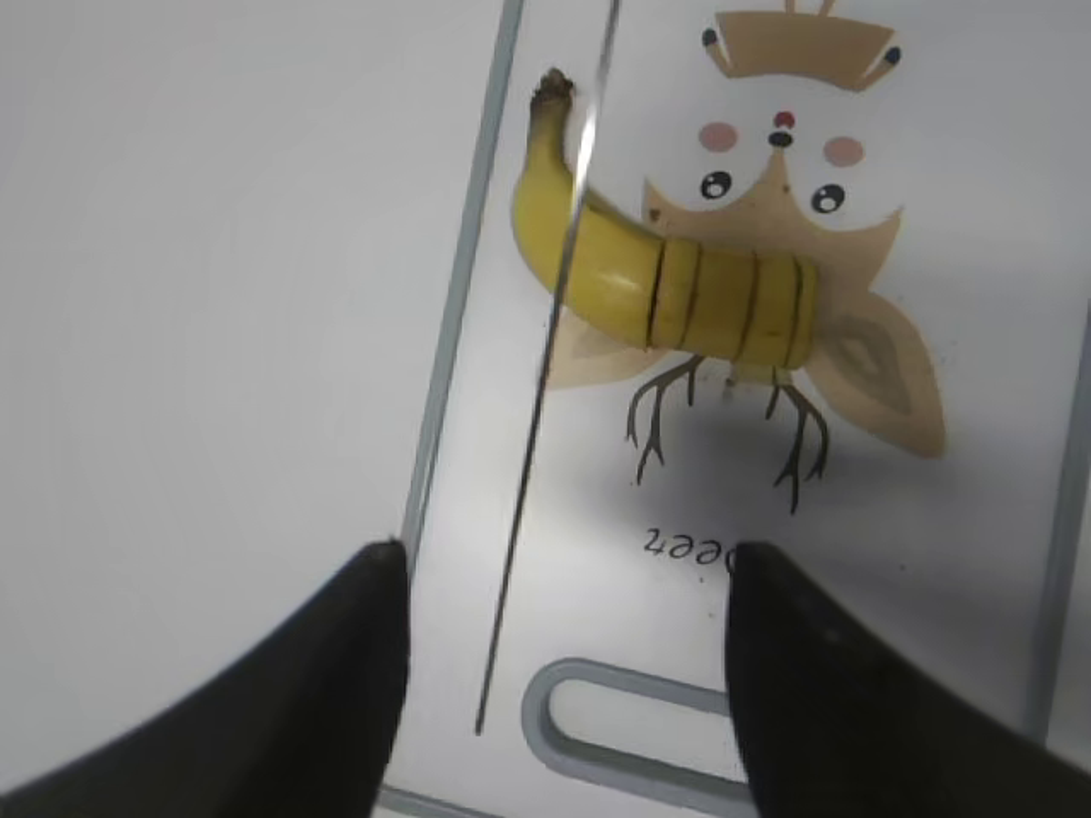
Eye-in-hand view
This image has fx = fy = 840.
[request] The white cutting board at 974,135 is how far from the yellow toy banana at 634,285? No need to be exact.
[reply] Approximately 130 millimeters
